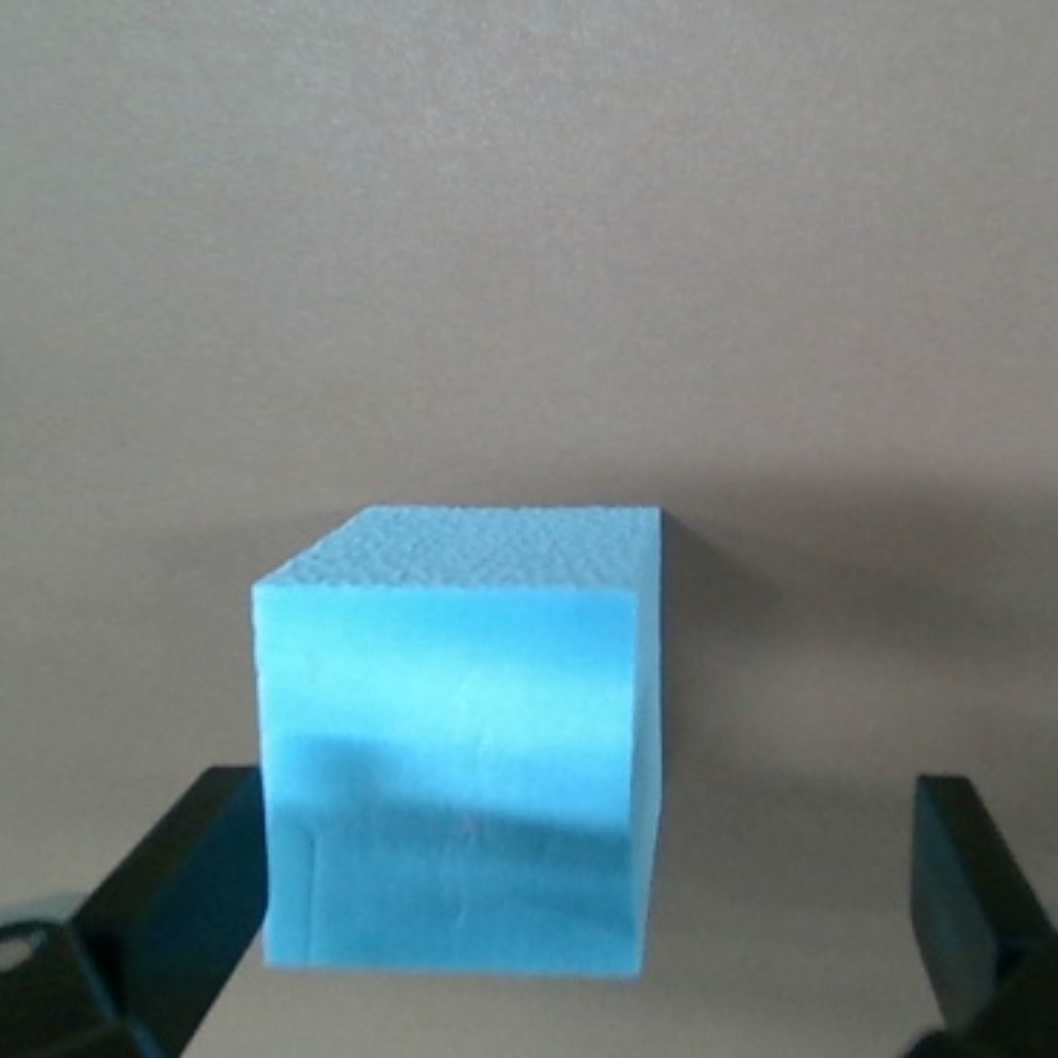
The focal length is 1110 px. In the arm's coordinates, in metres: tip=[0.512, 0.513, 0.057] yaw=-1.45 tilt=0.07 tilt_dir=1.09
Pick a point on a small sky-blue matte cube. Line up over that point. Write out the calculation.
Small sky-blue matte cube: pixel (466, 748)
Going straight down, the gripper lands at: (599, 796)
Error right in the image ≈ -0.018 m
Error up in the image ≈ 0.010 m
Image right, in the arm's axes = (cos(yaw), sin(yaw)) = (cos(-1.45), sin(-1.45)) = (0.121, -0.993)
Image up, in the arm's axes = (-sin(yaw), cos(yaw)) = (0.993, 0.121)
Move = error right × image right + error up × image up = -0.018 × (0.121, -0.993) + 0.010 × (0.993, 0.121) = (0.008, 0.019) m
Goal = tip + move = (0.512, 0.513) + (0.008, 0.019) = (0.520, 0.532) m
Distance to move = √(0.008² + 0.019²) = 0.021 m
Lined up before moving (within 0.02 m)? 0.021 ≥ 0.02, so no
